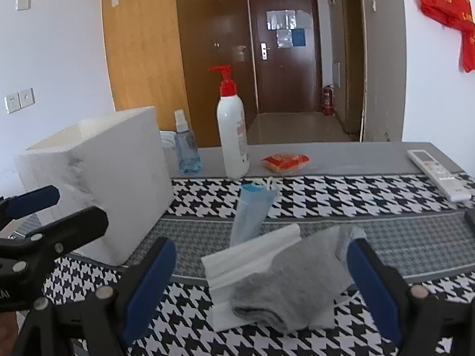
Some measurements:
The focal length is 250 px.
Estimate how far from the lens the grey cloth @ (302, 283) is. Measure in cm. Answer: 21.2
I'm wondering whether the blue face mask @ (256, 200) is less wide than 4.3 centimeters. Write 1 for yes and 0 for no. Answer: 1
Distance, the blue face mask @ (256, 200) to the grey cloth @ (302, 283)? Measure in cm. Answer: 9.2
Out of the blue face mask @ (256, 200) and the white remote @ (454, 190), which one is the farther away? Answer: white remote
